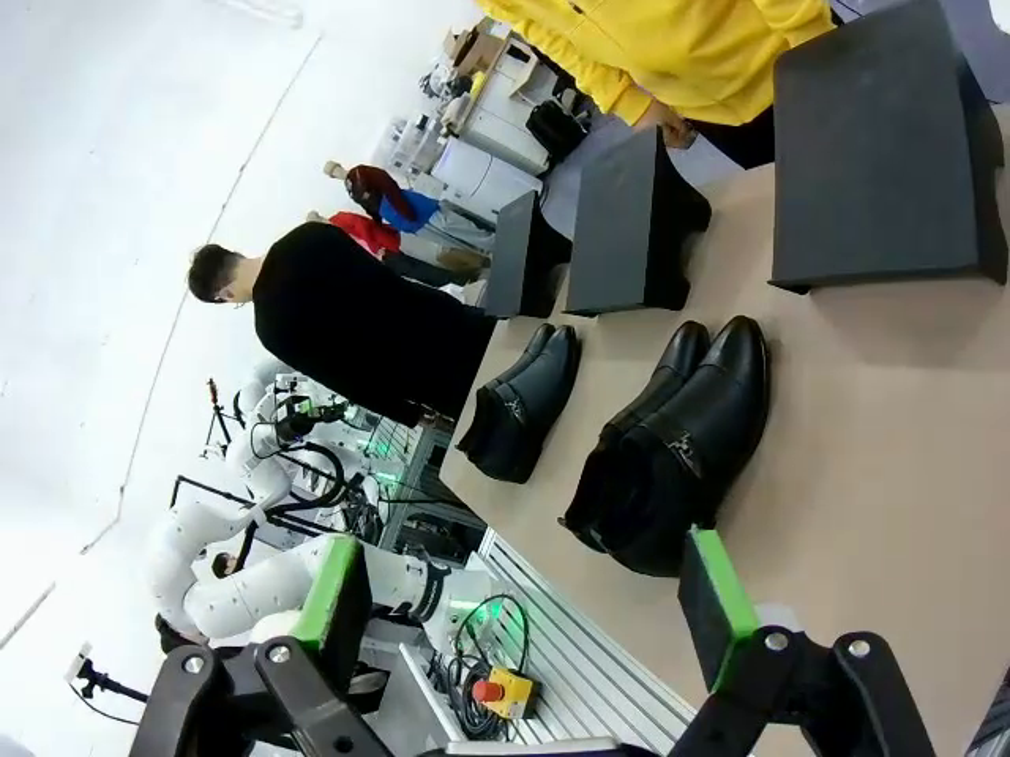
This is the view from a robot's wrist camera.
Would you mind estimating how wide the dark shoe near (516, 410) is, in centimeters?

around 12.1 cm

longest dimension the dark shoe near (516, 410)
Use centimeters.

around 25.3 cm

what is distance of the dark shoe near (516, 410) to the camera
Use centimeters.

around 88.0 cm

